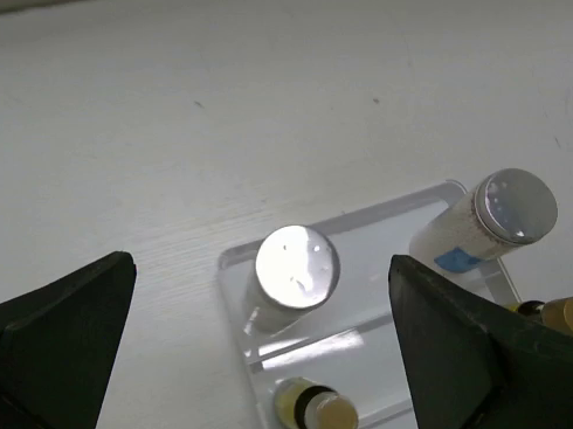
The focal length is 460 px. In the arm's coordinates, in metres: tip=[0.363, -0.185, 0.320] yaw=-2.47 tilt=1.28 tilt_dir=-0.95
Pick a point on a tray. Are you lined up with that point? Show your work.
Tray: at (343, 347)
Where the gripper would land if lowered vertically: (222, 355)
Offset right in the picture ≈ 0.114 m
Offset up in the picture ≈ 0.008 m
Picture right, in the arm's axes = (cos(yaw), sin(yaw)) = (cos(-2.47), sin(-2.47)) = (-0.783, -0.622)
Picture up, in the arm's axes = (-sin(yaw), cos(yaw)) = (0.622, -0.783)
Move = offset right * picture right + offset up * picture up = 0.114 * (-0.783, -0.622) + 0.008 * (0.622, -0.783) = (-0.084, -0.077) m
New position = tip + move = (0.363, -0.185) + (-0.084, -0.077) = (0.279, -0.262) m
Length of the move = sqrt((-0.084)^2 + (-0.077)^2) = 0.114 m
Lined up (within 0.02 m)? 0.114 >= 0.02, so no
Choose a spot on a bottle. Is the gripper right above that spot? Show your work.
Bottle: at (509, 210)
Where the gripper would land if lowered vertically: (222, 355)
Offset right in the picture ≈ 0.200 m
Offset up in the picture ≈ 0.090 m
Picture right, in the arm's axes = (cos(yaw), sin(yaw)) = (cos(-2.47), sin(-2.47)) = (-0.783, -0.622)
Picture up, in the arm's axes = (-sin(yaw), cos(yaw)) = (0.622, -0.783)
Move = offset right * picture right + offset up * picture up = 0.200 * (-0.783, -0.622) + 0.090 * (0.622, -0.783) = (-0.101, -0.195) m
New position = tip + move = (0.363, -0.185) + (-0.101, -0.195) = (0.262, -0.380) m
Length of the move = sqrt((-0.101)^2 + (-0.195)^2) = 0.220 m
Lined up (within 0.02 m)? 0.220 >= 0.02, so no
